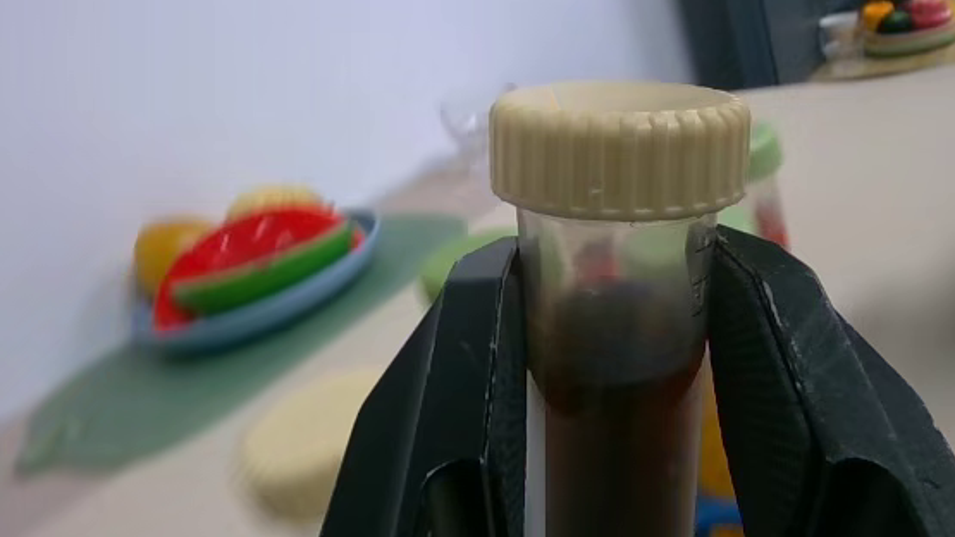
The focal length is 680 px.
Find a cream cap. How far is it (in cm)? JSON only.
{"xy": [620, 150], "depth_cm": 7.3}
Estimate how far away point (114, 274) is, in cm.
53.7
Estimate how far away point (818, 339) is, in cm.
6.8
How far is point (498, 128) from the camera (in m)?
0.082
